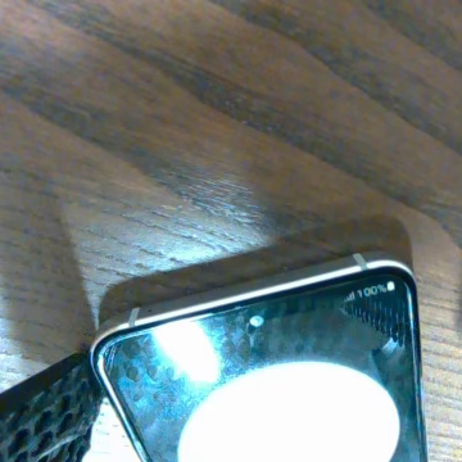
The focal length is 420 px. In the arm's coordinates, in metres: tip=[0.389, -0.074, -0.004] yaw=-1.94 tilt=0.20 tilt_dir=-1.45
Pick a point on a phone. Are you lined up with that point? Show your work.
Phone: at (263, 370)
Spot straight below the gripper: (283, 378)
Offset right in the picture ≈ -0.005 m
Offset up in the picture ≈ 0.004 m
Picture right, in the arm's axes = (cos(yaw), sin(yaw)) = (cos(-1.94), sin(-1.94)) = (-0.361, -0.933)
Picture up, in the arm's axes = (-sin(yaw), cos(yaw)) = (0.933, -0.361)
Move = offset right × picture right + offset up × picture up = -0.005 × (-0.361, -0.933) + 0.004 × (0.933, -0.361) = (0.006, 0.003) m
Target = tip + move = (0.389, -0.074) + (0.006, 0.003) = (0.395, -0.071) m
Length of the move = √(0.006² + 0.003²) = 0.007 m
Lined up (within 0.02 m)? 0.007 < 0.02, so yes
